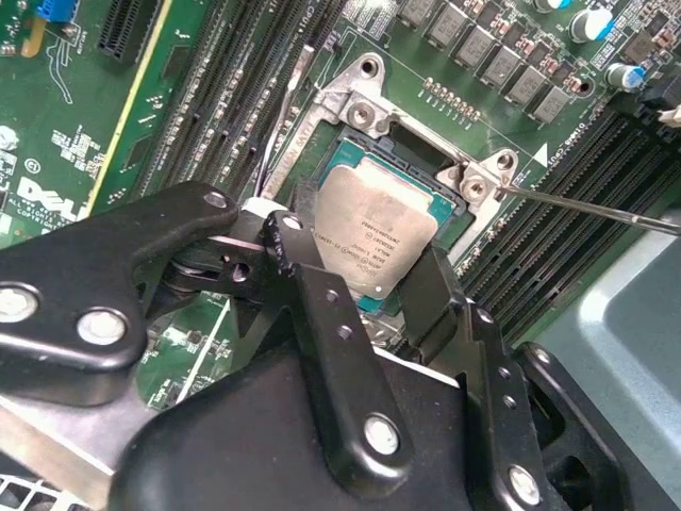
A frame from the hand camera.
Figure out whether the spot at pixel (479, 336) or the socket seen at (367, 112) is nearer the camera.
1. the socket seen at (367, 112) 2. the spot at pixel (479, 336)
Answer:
2. the spot at pixel (479, 336)
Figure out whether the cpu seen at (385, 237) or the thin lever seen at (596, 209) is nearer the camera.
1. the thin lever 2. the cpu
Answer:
1. the thin lever
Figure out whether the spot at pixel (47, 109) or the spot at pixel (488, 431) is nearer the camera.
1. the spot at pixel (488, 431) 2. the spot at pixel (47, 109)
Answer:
1. the spot at pixel (488, 431)
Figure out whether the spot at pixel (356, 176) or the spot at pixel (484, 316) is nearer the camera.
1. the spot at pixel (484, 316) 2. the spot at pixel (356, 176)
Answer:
1. the spot at pixel (484, 316)
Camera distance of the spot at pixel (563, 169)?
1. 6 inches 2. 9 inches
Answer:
1. 6 inches
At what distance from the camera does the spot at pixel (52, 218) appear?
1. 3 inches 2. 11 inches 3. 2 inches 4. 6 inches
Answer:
4. 6 inches
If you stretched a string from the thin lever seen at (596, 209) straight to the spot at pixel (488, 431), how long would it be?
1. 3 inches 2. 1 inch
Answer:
1. 3 inches
